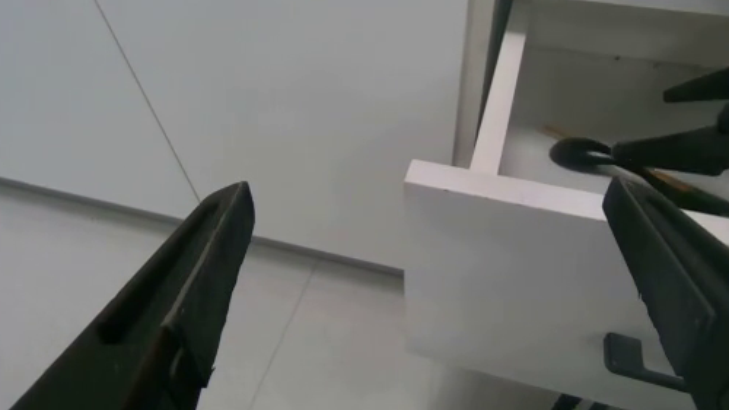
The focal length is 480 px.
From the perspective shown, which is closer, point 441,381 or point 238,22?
point 238,22

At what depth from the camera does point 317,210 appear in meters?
0.67

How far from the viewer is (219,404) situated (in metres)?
0.70

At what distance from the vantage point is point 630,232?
0.11 metres

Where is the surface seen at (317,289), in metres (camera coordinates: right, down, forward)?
(-0.079, 0.143, 0.806)

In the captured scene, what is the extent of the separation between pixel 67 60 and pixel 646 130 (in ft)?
2.23

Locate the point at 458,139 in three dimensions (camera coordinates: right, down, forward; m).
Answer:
(0.101, -0.070, 0.507)

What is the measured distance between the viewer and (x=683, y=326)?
0.09 meters

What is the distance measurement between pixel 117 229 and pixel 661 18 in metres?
0.92

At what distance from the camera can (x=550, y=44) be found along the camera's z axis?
2.007 feet

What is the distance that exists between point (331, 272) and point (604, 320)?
58.5cm

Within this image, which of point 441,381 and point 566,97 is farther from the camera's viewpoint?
point 441,381

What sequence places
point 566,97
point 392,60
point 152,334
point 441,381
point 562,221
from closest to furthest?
point 152,334 → point 562,221 → point 392,60 → point 566,97 → point 441,381

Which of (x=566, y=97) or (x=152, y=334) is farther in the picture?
(x=566, y=97)

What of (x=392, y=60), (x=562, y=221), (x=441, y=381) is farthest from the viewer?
(x=441, y=381)

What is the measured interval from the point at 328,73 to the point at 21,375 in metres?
0.67

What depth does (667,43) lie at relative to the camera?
56.0cm

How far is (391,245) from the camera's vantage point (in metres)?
0.69

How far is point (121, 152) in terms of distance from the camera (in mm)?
701

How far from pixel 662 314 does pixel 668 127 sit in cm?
51.2

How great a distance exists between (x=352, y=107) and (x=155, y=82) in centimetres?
24.1

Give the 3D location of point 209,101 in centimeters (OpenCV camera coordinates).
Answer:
(-18.1, -12.1, 57.3)

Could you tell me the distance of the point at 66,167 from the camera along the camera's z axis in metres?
0.78
